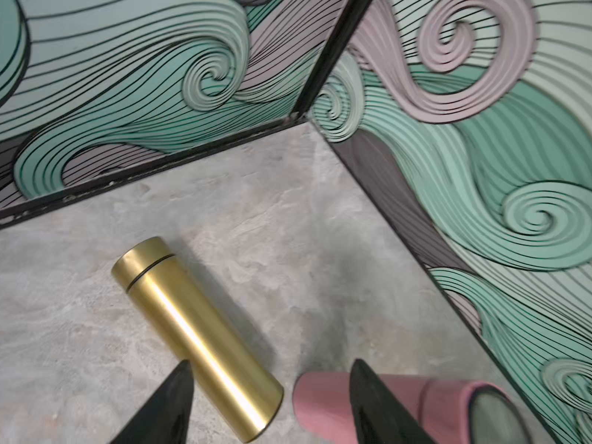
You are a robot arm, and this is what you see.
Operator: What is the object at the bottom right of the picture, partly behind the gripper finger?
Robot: It is a pink cylindrical container, lying on its side.
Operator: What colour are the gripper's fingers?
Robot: The gripper's fingers are black.
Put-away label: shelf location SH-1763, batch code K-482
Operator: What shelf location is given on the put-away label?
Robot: SH-1763
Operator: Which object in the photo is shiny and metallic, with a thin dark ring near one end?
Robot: It is a thermos-style bottle lying on its side.
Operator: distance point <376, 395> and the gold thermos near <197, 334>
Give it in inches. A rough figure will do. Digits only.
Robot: 9
